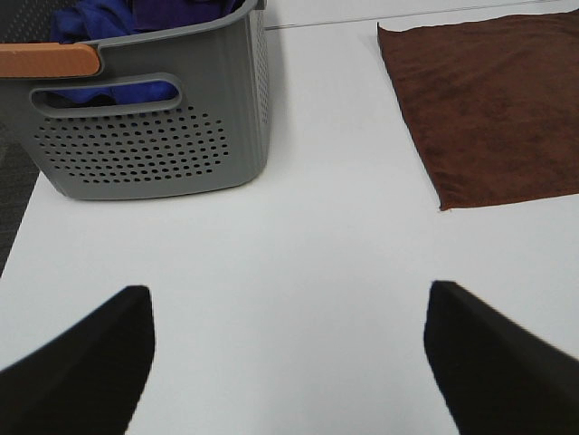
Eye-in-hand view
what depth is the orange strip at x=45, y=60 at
The camera is 32.9 centimetres from the orange strip at x=45, y=60.
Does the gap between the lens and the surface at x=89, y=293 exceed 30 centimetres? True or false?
True
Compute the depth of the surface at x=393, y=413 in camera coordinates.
33.1 centimetres or so.
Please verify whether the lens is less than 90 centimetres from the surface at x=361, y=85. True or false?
True
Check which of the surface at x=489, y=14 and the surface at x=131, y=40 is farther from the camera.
I think the surface at x=489, y=14.
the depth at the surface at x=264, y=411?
The surface at x=264, y=411 sits about 33.8 centimetres away.
